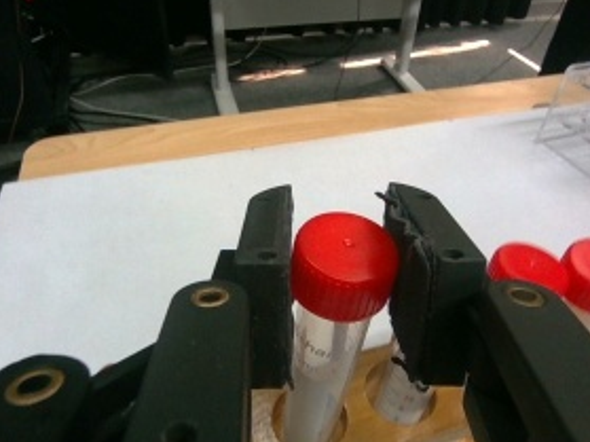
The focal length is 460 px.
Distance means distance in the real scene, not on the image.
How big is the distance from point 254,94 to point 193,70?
35.7 centimetres

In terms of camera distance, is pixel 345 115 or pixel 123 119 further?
pixel 123 119

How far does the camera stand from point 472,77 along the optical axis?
1922 millimetres

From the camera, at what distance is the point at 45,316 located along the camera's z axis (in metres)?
0.268

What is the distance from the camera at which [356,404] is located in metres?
0.146

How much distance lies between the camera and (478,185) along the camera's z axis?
373mm

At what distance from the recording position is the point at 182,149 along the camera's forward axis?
43.3 cm

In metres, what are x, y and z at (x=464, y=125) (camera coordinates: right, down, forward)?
(0.164, -0.093, 0.443)

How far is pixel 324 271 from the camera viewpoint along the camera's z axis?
0.281 ft

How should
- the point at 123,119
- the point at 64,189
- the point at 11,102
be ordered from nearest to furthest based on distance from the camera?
the point at 64,189, the point at 11,102, the point at 123,119

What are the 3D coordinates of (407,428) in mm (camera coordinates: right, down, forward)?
(34, 63, 141)

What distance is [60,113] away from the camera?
4.735ft

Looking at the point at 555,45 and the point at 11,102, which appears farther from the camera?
the point at 555,45

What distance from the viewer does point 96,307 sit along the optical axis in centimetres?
27.3

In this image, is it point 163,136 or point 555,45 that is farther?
point 555,45

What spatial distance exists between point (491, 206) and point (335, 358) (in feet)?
0.964

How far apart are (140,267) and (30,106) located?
127.3 cm

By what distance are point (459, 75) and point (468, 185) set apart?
1.757 m

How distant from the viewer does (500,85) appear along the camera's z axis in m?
0.559

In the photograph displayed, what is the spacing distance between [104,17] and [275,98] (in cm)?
66.5

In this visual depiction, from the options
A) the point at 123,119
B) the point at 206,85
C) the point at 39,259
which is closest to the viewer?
the point at 39,259

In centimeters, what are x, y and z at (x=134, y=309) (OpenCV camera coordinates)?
(-9.5, 5.2, 27.3)

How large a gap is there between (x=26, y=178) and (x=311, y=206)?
25.0 cm
